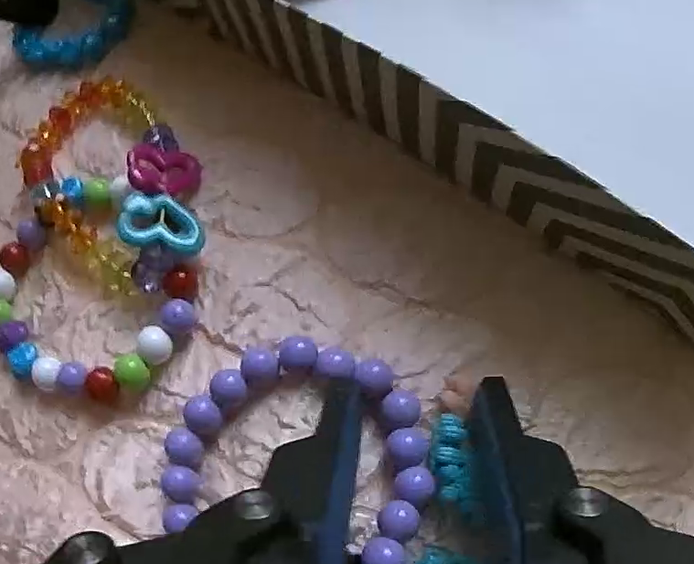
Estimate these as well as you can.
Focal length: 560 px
Which sits in front relative to the camera, point (123, 55) or point (189, 499)? Answer in JSON. -> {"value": "point (189, 499)"}
Which sits in front relative to the camera, point (181, 165) or point (405, 392)? Answer in JSON. -> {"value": "point (405, 392)"}
Which sits in front relative to the camera, point (624, 248) or point (532, 45)? Answer in JSON. -> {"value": "point (624, 248)"}
